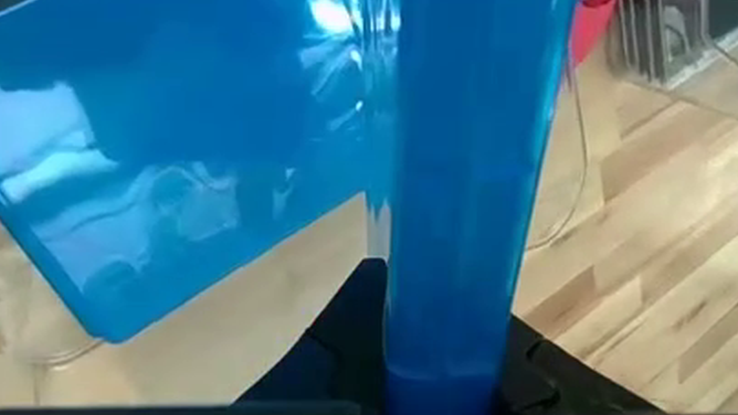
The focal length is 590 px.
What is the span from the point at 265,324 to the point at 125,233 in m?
0.11

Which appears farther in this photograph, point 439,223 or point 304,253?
point 304,253

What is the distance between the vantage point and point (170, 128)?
0.731 feet

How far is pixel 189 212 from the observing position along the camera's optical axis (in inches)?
9.28

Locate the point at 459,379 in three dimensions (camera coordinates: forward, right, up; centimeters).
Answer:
(6.7, 1.0, -1.9)

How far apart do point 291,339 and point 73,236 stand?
0.472 ft

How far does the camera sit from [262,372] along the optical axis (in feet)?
1.07

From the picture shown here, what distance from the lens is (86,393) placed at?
278 mm

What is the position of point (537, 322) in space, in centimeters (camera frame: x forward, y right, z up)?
(43.8, 12.4, -8.5)

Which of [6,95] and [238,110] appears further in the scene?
[238,110]

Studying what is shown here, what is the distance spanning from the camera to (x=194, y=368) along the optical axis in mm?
303

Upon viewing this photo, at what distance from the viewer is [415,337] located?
0.07 metres

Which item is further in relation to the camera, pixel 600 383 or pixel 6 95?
pixel 6 95

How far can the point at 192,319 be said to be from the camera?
293mm

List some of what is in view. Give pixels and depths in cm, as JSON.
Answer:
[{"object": "blue case", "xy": [479, 132], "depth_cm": 5.7}]

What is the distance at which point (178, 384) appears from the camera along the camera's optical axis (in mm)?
301

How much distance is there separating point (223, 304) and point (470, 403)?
0.812ft

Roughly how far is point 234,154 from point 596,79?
0.26 metres
